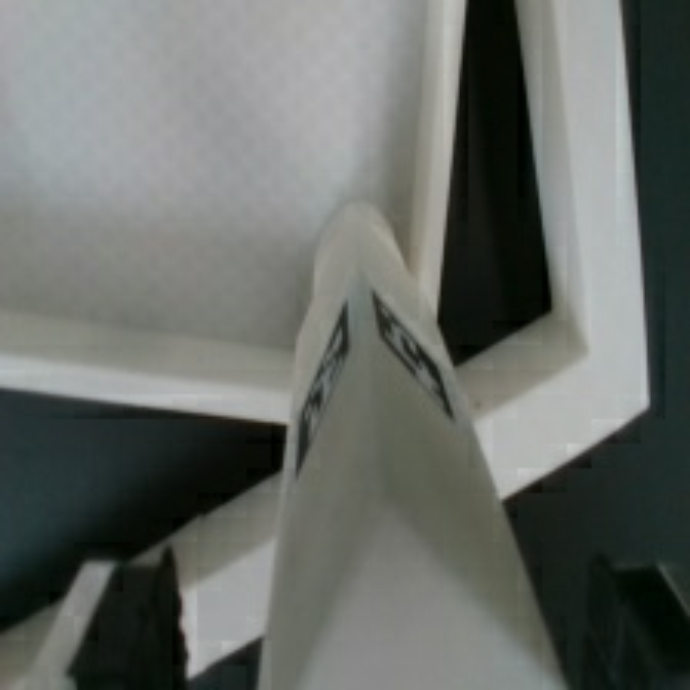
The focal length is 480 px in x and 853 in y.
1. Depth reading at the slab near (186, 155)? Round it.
18 cm.
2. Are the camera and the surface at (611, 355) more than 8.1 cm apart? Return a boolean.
True
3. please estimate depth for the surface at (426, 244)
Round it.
16 cm.
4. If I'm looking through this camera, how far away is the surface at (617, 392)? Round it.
18 cm.
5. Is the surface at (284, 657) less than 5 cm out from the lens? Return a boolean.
False
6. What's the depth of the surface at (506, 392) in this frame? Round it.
18 cm.
